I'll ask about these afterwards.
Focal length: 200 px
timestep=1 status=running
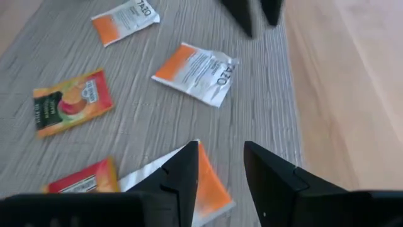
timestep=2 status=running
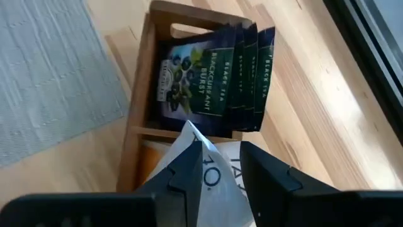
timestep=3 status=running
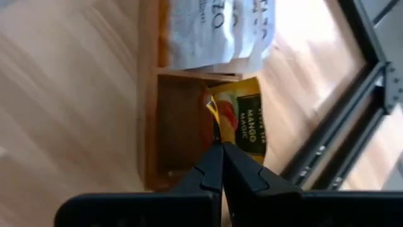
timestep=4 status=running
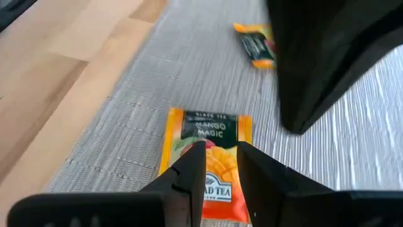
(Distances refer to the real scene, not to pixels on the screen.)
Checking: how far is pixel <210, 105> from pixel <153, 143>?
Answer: It's about 0.055 metres.
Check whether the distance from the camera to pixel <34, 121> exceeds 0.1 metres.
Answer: Yes.
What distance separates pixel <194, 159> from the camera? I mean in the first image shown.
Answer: That's 0.083 metres.
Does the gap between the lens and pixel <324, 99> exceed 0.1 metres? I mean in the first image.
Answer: Yes.
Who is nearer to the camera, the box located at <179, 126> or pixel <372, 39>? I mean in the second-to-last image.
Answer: The box located at <179, 126>, it seems.
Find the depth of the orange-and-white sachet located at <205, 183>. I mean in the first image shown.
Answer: About 0.170 metres.
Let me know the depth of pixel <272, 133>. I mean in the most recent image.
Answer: 0.163 metres or so.
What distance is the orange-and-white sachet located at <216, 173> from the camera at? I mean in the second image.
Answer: Looks like 0.109 metres.
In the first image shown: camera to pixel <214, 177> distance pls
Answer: 0.172 metres.
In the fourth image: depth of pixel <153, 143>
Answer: Around 0.152 metres.
